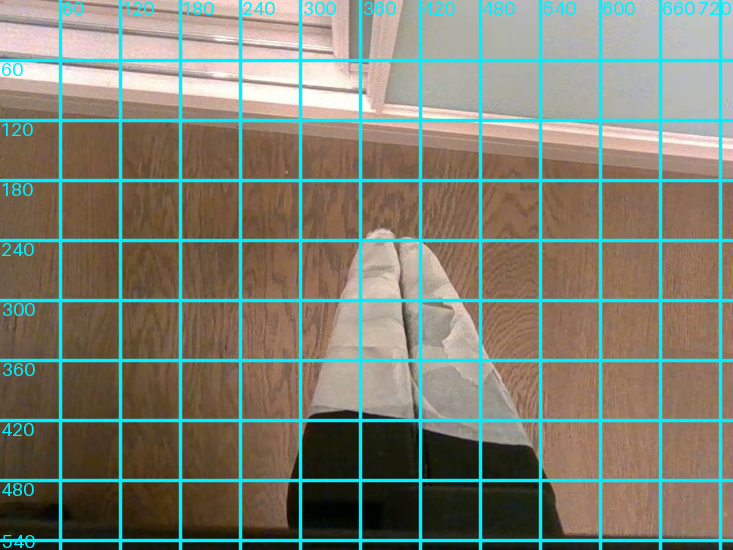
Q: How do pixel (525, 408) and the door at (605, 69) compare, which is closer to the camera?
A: door at (605, 69)
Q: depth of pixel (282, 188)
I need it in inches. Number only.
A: 22.9
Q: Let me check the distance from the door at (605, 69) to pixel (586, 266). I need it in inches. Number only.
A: 9.7
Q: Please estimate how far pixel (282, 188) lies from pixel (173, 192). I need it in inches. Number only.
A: 5.0
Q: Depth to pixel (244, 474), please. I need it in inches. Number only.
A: 21.9
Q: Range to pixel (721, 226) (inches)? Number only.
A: 24.2
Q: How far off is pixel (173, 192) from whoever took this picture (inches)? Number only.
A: 22.5
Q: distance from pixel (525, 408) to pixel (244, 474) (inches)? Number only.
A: 13.3
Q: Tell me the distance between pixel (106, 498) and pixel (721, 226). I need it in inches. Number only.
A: 31.5
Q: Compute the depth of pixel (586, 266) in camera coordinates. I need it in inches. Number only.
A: 23.8
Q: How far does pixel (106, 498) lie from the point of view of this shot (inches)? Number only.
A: 21.4
